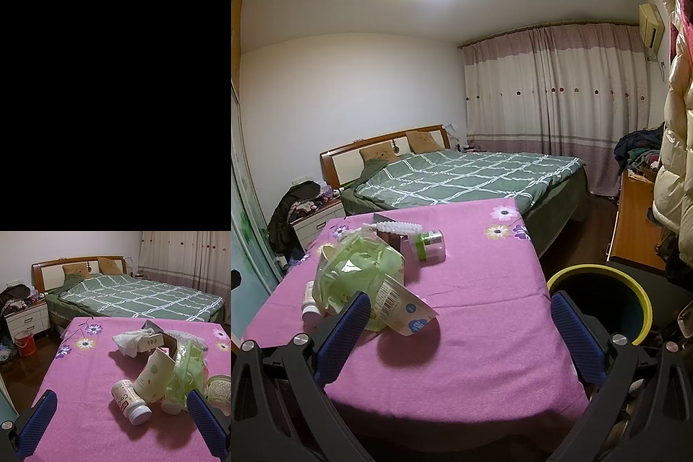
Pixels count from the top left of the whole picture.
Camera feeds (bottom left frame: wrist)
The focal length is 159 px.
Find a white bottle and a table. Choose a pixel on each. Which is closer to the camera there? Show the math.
White bottle: at (130, 402), depth ≈ 26.1 cm
Table: at (79, 410), depth ≈ 29.3 cm
Compare the depths: 26.1 < 29.3
Closer: white bottle
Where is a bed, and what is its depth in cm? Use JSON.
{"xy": [141, 299], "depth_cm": 163.7}
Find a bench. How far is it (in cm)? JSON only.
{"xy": [79, 422], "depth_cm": 26.8}
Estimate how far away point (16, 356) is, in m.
1.691
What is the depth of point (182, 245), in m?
2.599
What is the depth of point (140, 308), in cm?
134.7
